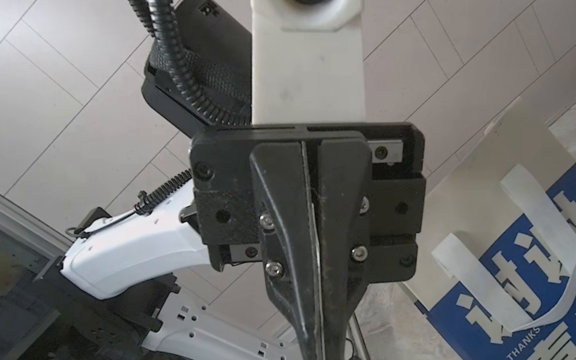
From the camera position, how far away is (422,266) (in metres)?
0.341

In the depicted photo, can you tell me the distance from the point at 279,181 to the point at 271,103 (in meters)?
0.036

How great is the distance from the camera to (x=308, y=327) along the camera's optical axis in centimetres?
12.4

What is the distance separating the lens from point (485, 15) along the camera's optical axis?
66.2 cm

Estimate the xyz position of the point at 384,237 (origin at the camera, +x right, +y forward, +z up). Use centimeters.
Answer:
(4.9, 18.7, -2.7)

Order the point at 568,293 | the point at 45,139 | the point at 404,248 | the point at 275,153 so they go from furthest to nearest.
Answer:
the point at 45,139, the point at 568,293, the point at 404,248, the point at 275,153

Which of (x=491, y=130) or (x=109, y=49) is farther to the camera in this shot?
(x=109, y=49)

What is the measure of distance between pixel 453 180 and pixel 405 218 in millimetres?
183

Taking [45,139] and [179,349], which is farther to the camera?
[45,139]

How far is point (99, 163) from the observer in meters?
0.736

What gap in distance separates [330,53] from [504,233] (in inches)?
10.73

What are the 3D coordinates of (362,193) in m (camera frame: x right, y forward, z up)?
(0.030, 0.149, -0.005)

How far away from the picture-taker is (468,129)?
72.9 cm

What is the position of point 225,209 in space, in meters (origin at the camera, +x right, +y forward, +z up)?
(-0.027, 0.189, -0.014)

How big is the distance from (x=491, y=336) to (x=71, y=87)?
0.691 m

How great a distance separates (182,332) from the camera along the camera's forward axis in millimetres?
467

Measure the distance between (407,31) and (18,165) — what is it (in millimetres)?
679

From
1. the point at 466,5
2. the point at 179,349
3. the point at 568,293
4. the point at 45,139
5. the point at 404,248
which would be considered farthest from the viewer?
the point at 45,139

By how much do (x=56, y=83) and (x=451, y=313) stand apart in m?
0.665

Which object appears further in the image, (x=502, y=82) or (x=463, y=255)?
(x=502, y=82)

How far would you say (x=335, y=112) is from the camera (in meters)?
0.170

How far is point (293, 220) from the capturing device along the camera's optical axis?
14.2 centimetres

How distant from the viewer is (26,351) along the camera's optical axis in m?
2.173
